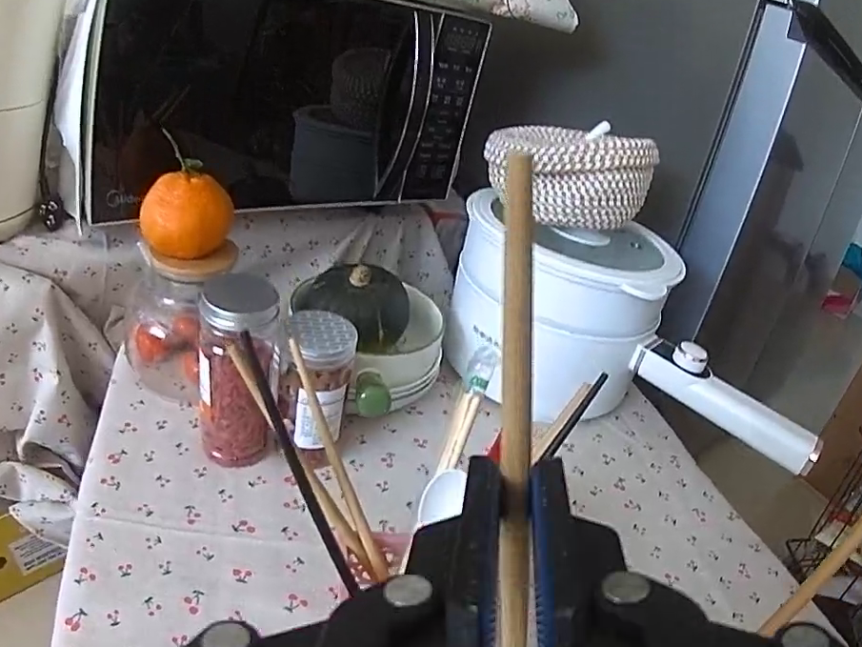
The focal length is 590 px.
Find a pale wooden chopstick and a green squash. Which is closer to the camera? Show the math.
Pale wooden chopstick: pixel (372, 552), depth ≈ 29.2 cm
Green squash: pixel (361, 293), depth ≈ 51.5 cm
Depths: 29.2 < 51.5
Closer to the camera: pale wooden chopstick
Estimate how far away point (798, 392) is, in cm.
158.6
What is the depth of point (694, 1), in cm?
63.5
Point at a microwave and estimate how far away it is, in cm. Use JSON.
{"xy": [309, 87], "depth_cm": 53.5}
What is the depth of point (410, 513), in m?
0.445
